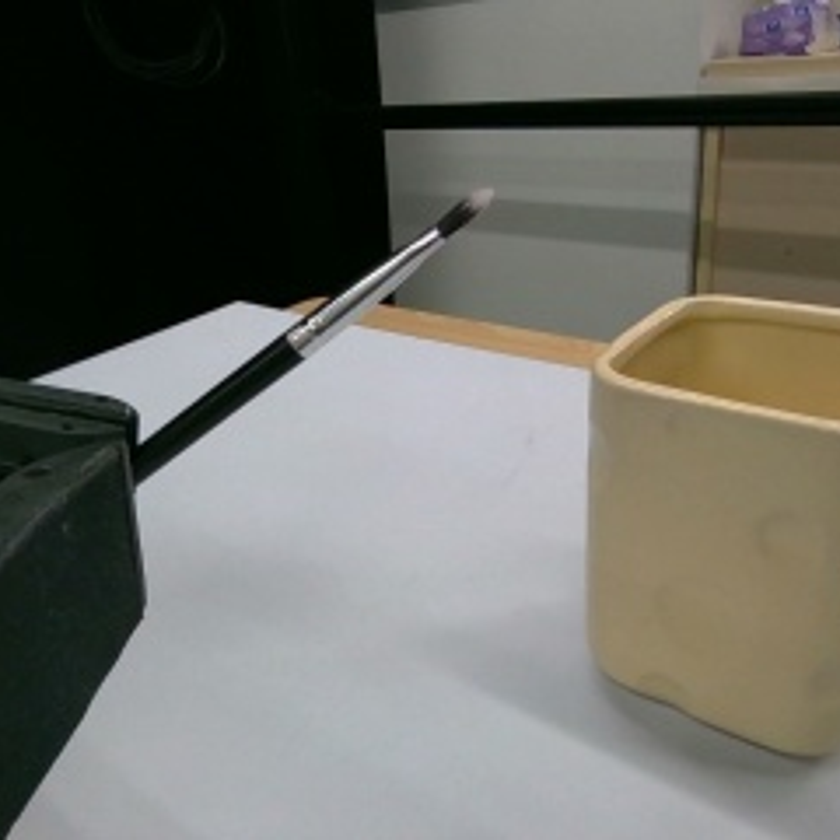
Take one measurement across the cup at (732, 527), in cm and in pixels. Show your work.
True size ≈ 12.6 cm
Edge pixels: (684, 707), (792, 305)
Apparent size = √((792 − 684)² + (707 − 305)²) = 416 px
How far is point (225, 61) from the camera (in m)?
1.451
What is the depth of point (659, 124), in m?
1.098
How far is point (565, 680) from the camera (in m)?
0.249
